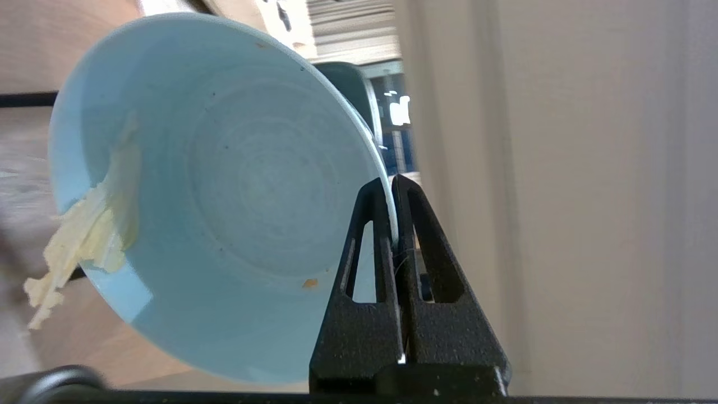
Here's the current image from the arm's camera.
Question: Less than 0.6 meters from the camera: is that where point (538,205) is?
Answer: Yes

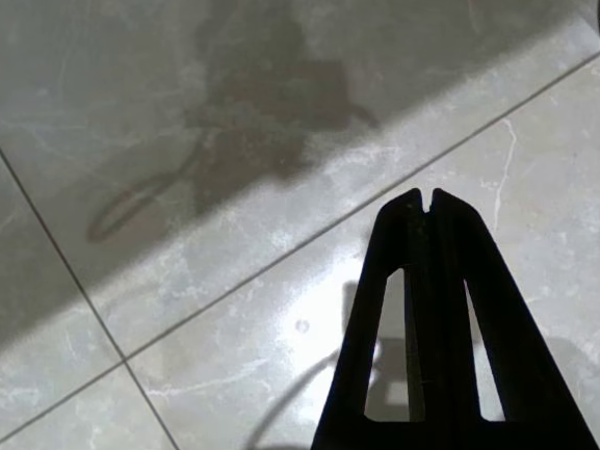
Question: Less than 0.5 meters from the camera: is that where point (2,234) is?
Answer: No

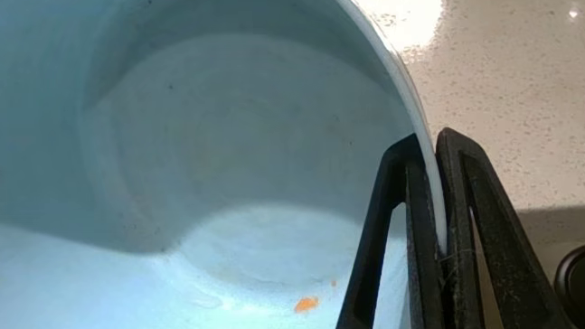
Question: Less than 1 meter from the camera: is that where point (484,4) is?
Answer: Yes

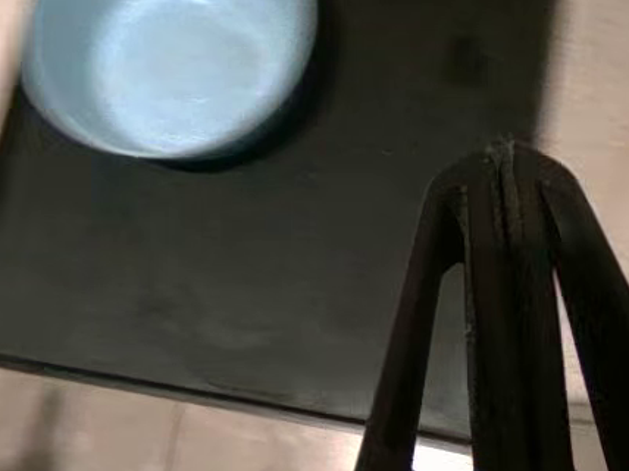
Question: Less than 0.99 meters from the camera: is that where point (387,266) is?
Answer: Yes

